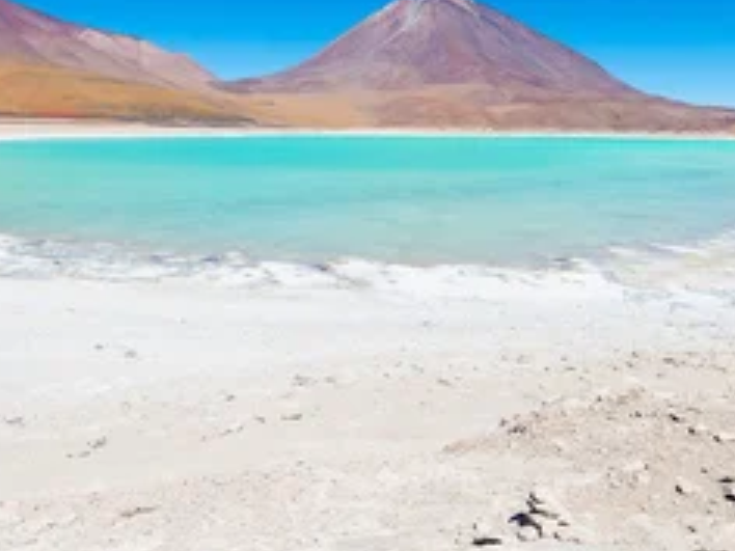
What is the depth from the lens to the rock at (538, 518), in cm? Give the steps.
Opposite edges: (507, 520), (573, 520)
Real size across the line of sight: about 31.8 cm
Apparent size = 573 - 507 = 66 px
Focal length: about 920 px
Depth = focal length * real size / apparent size = 920 * 31.8 / 66 = 443.3 cm
